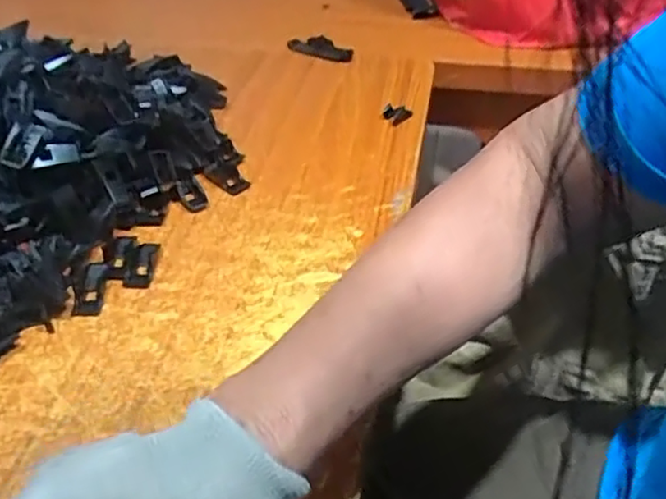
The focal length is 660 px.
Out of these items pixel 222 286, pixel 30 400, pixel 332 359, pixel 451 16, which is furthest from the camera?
pixel 451 16

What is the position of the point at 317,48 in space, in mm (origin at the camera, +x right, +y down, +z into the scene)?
(-17, -221, 727)

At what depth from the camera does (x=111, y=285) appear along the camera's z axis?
437 mm

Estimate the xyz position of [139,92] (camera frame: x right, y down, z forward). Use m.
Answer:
(-0.154, -0.125, 0.524)

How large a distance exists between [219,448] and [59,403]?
161 millimetres

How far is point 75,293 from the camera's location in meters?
0.43

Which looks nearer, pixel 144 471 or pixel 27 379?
pixel 144 471

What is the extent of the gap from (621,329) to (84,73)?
47.1cm

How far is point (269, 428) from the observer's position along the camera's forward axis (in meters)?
0.26

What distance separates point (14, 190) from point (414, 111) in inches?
13.96

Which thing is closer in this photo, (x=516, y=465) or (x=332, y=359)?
(x=332, y=359)

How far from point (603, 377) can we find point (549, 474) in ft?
0.42

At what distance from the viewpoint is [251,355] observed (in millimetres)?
394

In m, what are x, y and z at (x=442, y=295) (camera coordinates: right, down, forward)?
(0.051, 0.022, 0.311)

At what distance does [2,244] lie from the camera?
44.0 cm

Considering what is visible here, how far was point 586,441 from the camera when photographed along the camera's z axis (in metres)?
0.47

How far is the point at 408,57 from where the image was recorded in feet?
2.37

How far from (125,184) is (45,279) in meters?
0.11

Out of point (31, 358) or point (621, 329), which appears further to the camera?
point (621, 329)

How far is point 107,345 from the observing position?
39.9cm

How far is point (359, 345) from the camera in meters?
0.28

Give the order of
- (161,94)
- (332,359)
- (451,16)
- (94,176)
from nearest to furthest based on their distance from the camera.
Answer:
(332,359) < (94,176) < (161,94) < (451,16)

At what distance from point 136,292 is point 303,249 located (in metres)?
0.12
